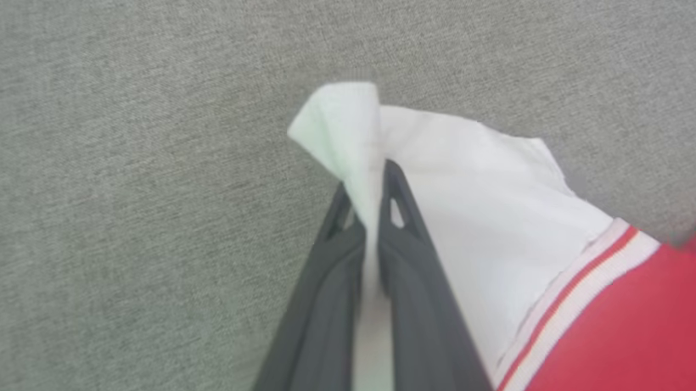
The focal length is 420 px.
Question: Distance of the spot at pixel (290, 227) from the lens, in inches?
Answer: ~6.5 inches

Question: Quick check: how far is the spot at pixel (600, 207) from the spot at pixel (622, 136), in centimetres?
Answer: ~3.6 centimetres

